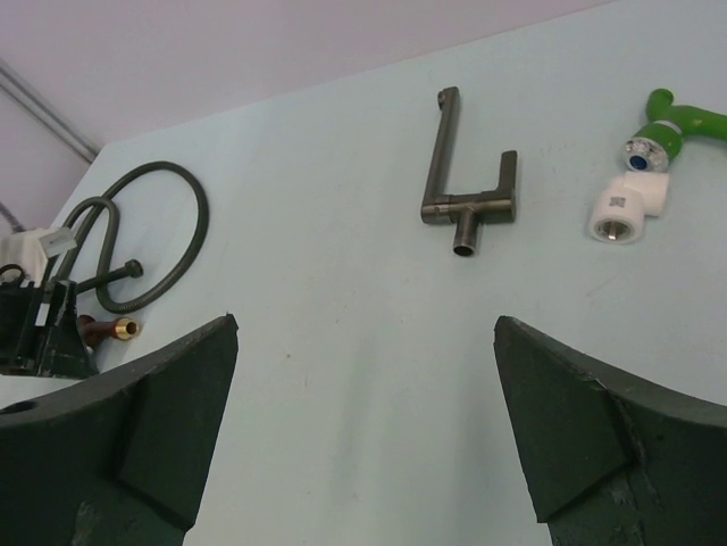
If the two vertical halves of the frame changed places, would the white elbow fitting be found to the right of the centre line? no
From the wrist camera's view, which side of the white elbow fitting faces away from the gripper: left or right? right
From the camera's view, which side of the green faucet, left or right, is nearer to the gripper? left
